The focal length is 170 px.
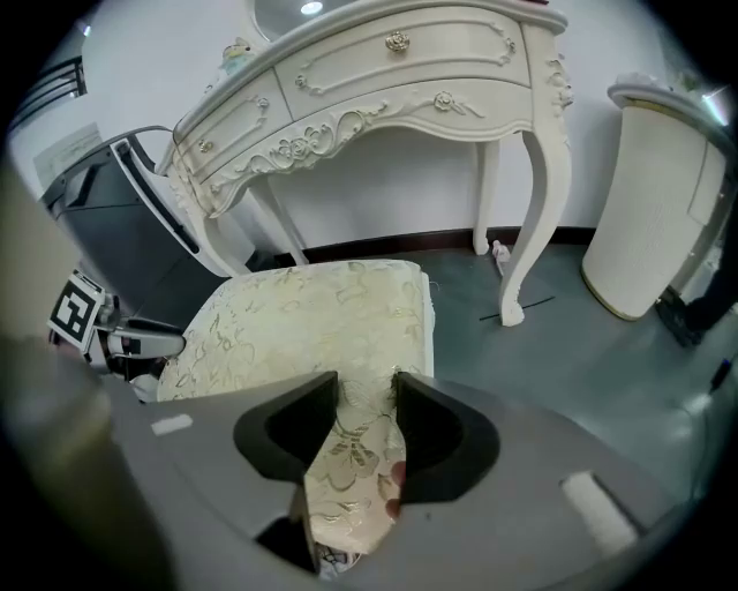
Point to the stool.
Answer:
(310, 323)

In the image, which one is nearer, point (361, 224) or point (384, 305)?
point (384, 305)

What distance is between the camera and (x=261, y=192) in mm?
650

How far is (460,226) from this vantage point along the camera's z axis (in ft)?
2.359

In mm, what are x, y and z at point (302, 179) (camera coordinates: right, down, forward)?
(-294, -493, 665)

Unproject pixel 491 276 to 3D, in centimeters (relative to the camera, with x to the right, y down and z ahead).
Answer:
(50.2, -6.2, 63.3)

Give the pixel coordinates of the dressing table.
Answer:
[392, 82]

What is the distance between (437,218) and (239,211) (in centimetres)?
99.8

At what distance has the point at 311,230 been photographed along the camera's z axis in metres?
0.870

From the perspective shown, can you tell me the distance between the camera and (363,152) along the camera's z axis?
0.561 metres

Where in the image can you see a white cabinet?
(650, 207)

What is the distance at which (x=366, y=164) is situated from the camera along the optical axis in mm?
596

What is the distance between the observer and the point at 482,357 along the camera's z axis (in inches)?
17.80

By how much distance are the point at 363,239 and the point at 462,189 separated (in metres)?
0.508

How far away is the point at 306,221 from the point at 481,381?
38.54 inches

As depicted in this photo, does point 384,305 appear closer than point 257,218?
Yes

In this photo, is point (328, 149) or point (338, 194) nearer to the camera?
point (328, 149)

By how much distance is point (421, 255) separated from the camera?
823 mm

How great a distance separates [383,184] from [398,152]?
0.447ft

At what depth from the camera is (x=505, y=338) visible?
46.3 centimetres
